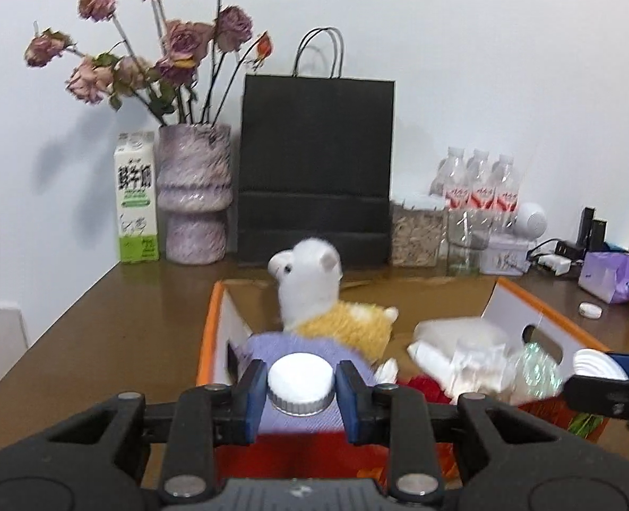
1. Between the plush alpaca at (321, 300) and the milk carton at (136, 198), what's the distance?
around 17.8 inches
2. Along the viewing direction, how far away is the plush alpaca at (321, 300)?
around 14.1 inches
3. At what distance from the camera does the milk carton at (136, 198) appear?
around 25.4 inches
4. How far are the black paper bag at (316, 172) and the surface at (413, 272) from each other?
around 9.5 inches
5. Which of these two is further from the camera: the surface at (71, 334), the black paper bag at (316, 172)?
the black paper bag at (316, 172)
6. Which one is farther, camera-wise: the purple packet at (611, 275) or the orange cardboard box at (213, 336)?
the purple packet
